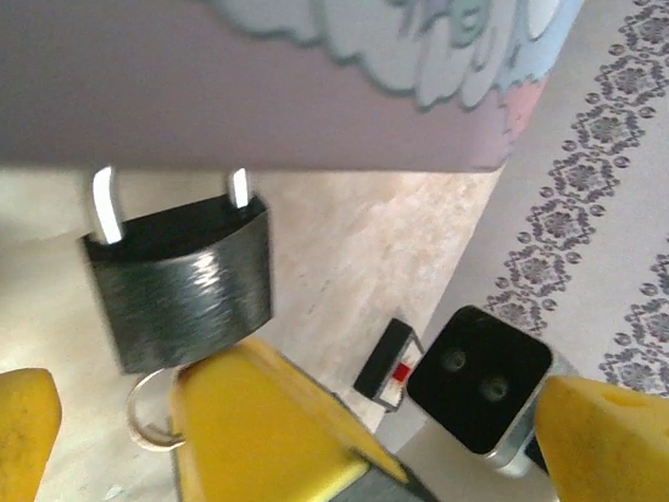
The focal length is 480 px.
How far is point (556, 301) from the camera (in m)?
0.543
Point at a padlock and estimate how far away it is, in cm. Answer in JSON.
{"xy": [180, 272], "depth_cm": 7.5}
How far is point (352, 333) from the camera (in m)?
0.326
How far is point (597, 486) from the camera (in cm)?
7.8
